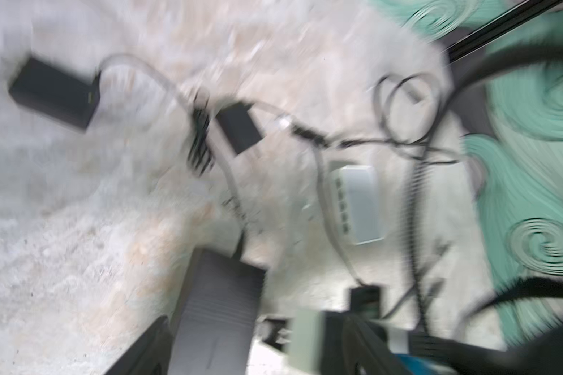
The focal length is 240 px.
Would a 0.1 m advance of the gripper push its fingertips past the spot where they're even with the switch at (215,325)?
Yes.
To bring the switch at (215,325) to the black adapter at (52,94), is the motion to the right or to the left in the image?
Left.
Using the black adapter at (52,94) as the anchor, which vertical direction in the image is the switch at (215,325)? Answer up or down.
Down.
